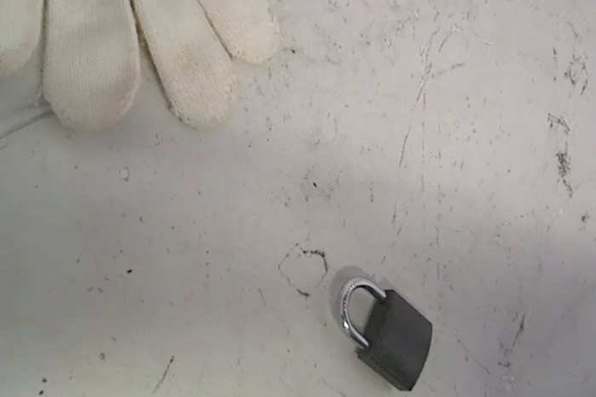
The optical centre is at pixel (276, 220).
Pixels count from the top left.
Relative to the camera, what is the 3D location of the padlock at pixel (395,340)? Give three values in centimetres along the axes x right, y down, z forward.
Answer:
(5.6, 4.9, 24.5)
